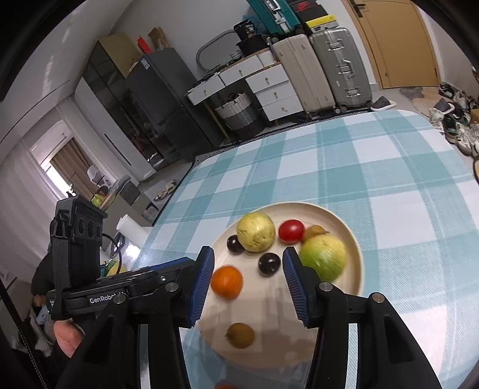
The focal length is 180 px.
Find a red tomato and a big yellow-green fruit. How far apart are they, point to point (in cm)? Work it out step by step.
Red tomato: at (291, 230), depth ~ 20.4 cm
Big yellow-green fruit: at (256, 232), depth ~ 20.4 cm
Gap in the image plane ~ 4.0 cm
Depth gap = 20.4 - 20.4 = 0.0 cm
Straight-line distance = sqrt(gap in the image plane**2 + depth gap**2) = sqrt(4.0**2 + 0.0**2) = 4.0 cm
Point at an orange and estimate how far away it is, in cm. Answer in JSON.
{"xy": [227, 282], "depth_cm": 18.8}
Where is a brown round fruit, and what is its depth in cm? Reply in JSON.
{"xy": [240, 335], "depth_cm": 15.2}
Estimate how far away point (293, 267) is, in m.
0.097
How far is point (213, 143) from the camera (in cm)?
198.3
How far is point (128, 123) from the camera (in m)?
2.106
